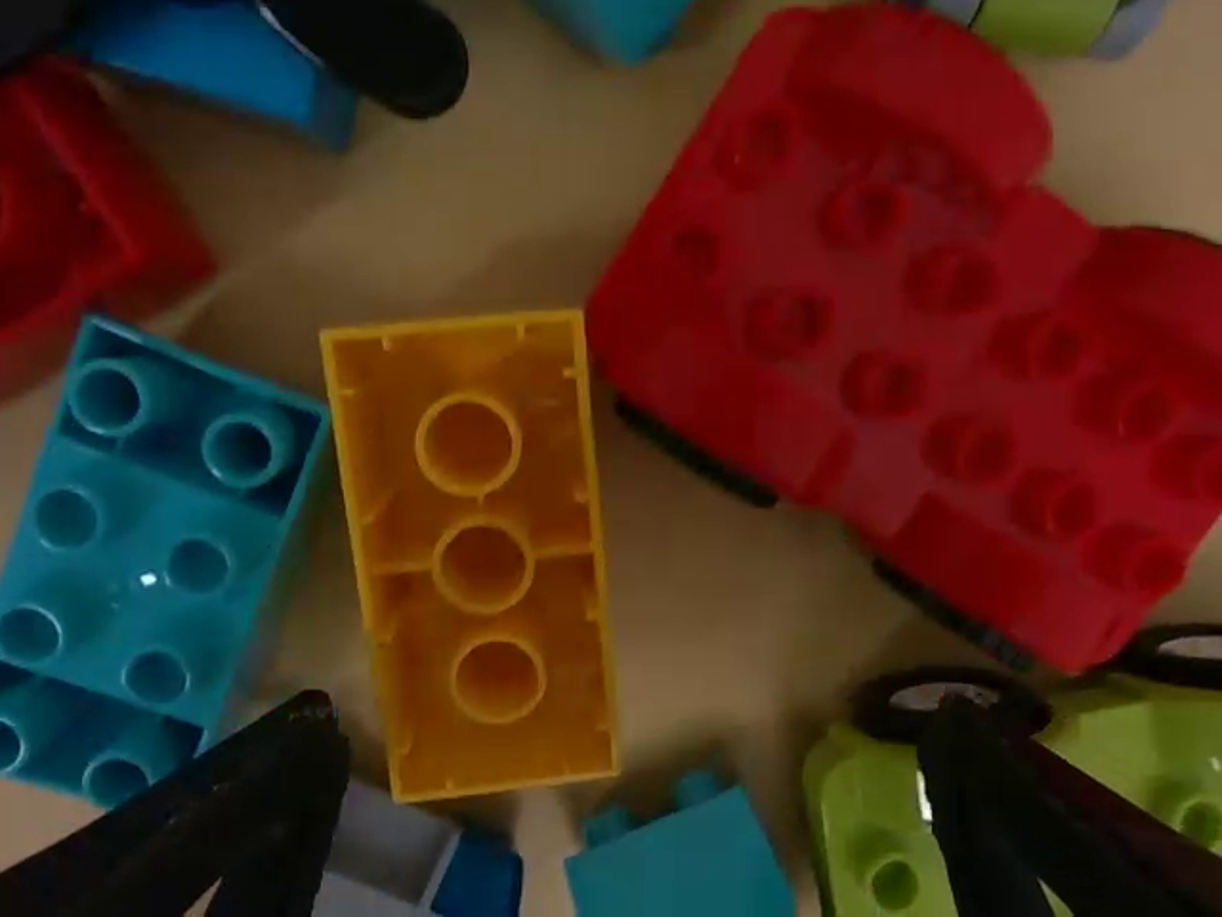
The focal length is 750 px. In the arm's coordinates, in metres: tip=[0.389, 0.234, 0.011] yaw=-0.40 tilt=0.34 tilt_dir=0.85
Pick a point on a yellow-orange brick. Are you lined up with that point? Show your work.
Yellow-orange brick: at (482, 554)
Where the gripper would land: (624, 708)
Gap right in the image ≈ -0.020 m
Gap up in the image ≈ 0.021 m
Image right, in the arm's axes = (cos(yaw), sin(yaw)) = (cos(-0.40), sin(-0.40)) = (0.921, -0.389)
Image up, in the arm's axes = (-sin(yaw), cos(yaw)) = (0.389, 0.921)
Move = gap right · image right + gap up · image up = -0.020 · (0.921, -0.389) + 0.021 · (0.389, 0.921) = (-0.010, 0.027) m
Goal = tip + move = (0.389, 0.234) + (-0.010, 0.027) = (0.379, 0.261) m
Length of the move = √((-0.010)² + 0.027²) = 0.029 m
Lined up (within 0.02 m)? 0.029 ≥ 0.02, so no
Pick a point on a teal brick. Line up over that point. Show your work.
Teal brick: at (144, 554)
Where the gripper would land: (624, 708)
Gap right in the image ≈ -0.062 m
Gap up in the image ≈ 0.023 m
Image right, in the arm's axes = (cos(yaw), sin(yaw)) = (cos(-0.40), sin(-0.40)) = (0.921, -0.389)
Image up, in the arm's axes = (-sin(yaw), cos(yaw)) = (0.389, 0.921)
Move = gap right · image right + gap up · image up = -0.062 · (0.921, -0.389) + 0.023 · (0.389, 0.921) = (-0.048, 0.045) m
Goal = tip + move = (0.389, 0.234) + (-0.048, 0.045) = (0.341, 0.279) m
Length of the move = √((-0.048)² + 0.045²) = 0.066 m
Lined up before the move (within 0.02 m)? 0.066 ≥ 0.02, so no
